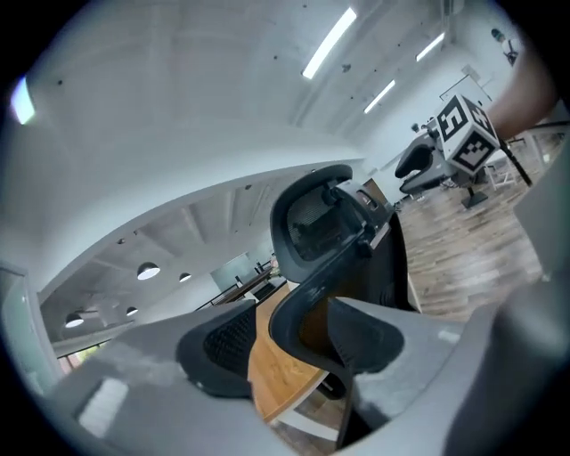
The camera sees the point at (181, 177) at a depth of 1.30 m.
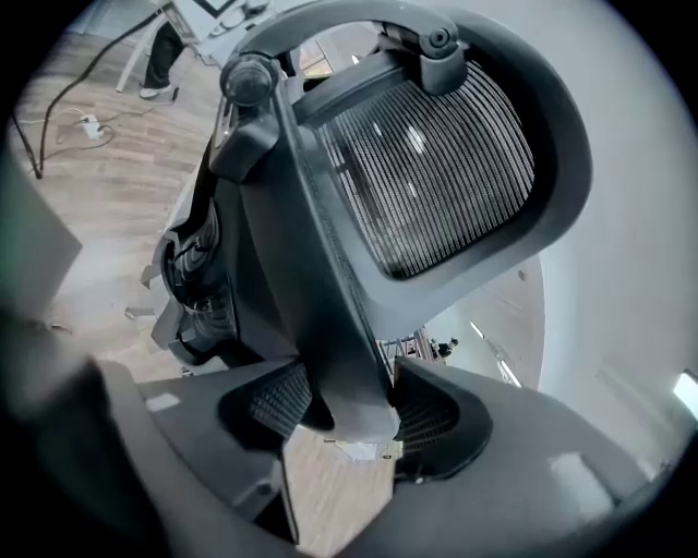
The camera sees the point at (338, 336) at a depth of 0.08 m.
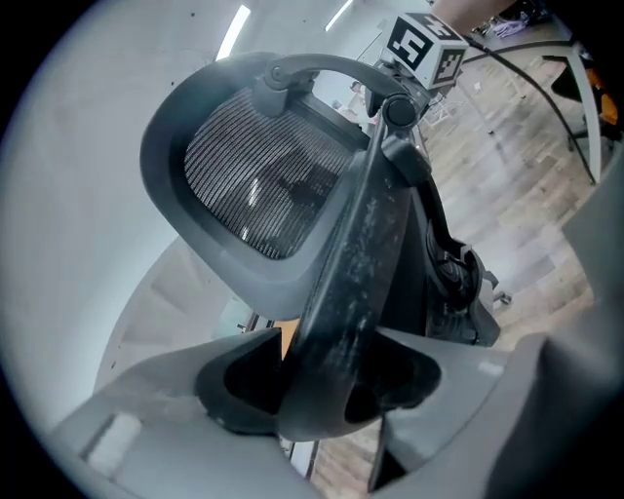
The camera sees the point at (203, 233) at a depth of 0.15 m.
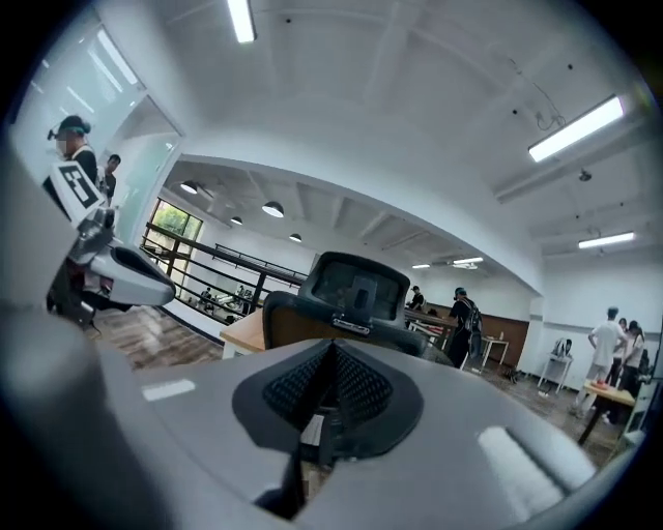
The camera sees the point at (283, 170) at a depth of 1.68 m.
